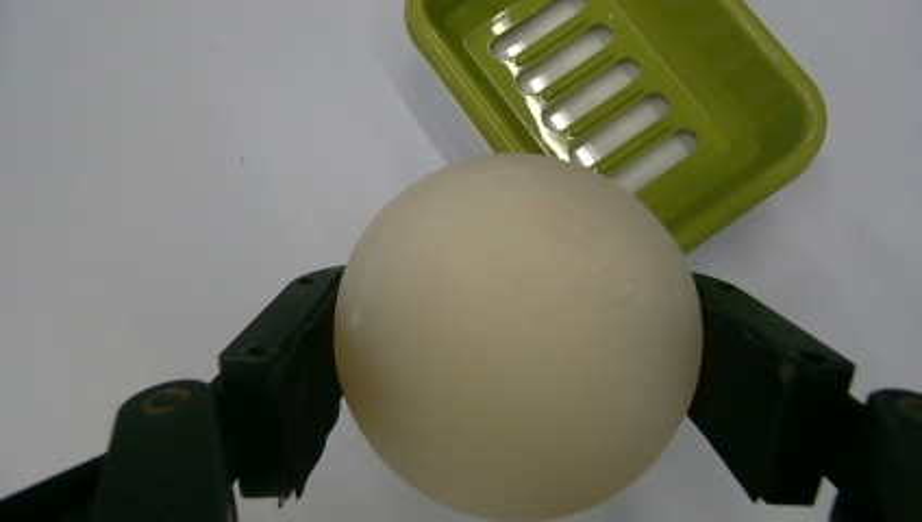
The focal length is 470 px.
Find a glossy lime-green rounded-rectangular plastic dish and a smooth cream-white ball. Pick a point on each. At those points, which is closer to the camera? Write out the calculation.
Glossy lime-green rounded-rectangular plastic dish: at (651, 90), depth ~ 17.3 cm
Smooth cream-white ball: at (520, 314), depth ~ 7.3 cm
Comparison: 7.3 < 17.3
Closer: smooth cream-white ball
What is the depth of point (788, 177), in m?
0.142
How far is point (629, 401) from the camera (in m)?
0.074
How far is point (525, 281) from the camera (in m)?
0.073
